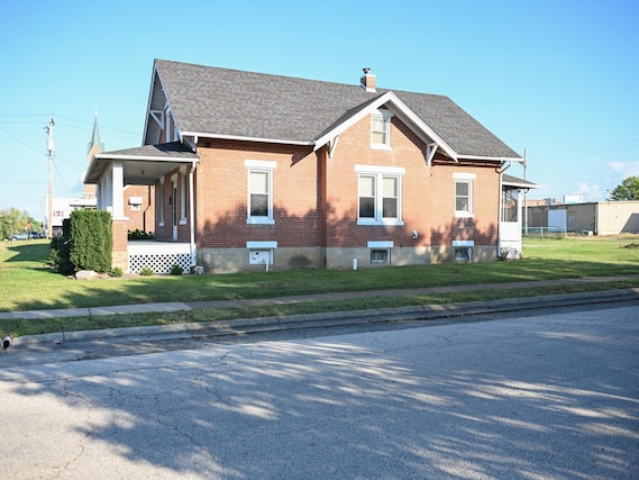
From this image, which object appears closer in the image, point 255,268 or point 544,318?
point 544,318

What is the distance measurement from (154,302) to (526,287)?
9.39 m

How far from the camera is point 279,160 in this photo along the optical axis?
20257 mm

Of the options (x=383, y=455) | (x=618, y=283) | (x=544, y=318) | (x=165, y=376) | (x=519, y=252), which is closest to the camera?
(x=383, y=455)

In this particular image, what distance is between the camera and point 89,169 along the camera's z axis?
2204cm

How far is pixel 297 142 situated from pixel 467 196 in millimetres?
7904

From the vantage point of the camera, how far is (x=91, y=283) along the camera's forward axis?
15639mm

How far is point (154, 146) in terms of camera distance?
64.8 ft

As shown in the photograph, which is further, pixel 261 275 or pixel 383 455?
pixel 261 275

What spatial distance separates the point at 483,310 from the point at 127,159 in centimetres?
1198

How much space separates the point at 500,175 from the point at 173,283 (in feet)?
48.0

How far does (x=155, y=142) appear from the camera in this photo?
26.9 metres

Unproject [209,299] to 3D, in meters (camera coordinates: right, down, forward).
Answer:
(-2.46, 1.33, 13.08)

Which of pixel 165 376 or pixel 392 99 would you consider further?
pixel 392 99

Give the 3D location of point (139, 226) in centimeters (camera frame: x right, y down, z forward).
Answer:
(-1180, -89, 3839)

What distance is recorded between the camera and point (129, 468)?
4.31m

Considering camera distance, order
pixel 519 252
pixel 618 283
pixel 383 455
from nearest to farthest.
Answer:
pixel 383 455
pixel 618 283
pixel 519 252

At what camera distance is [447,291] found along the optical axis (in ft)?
47.9

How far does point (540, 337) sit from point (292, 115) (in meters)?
14.5

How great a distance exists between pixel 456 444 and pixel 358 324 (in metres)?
6.10

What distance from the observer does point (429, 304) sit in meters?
12.6

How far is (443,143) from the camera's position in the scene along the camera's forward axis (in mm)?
21453

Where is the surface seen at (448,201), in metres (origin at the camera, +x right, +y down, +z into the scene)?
(5.08, -1.50, 23.10)
